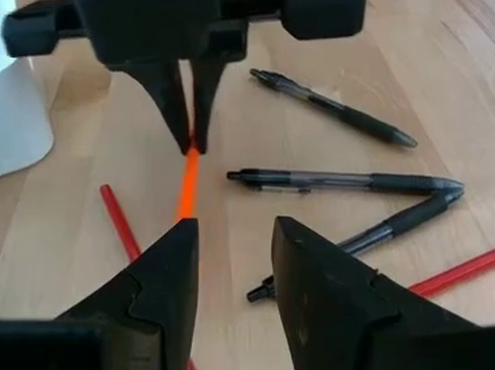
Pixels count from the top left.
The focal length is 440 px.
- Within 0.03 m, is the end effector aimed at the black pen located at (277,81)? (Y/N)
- N.
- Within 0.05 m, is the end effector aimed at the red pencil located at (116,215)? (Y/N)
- N.
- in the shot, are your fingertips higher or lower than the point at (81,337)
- Higher.
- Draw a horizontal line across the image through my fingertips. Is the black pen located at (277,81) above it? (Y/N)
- Y.
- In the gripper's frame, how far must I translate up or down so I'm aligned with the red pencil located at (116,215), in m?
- Down 0.068 m.
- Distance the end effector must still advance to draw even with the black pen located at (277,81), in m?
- Approx. 0.254 m.
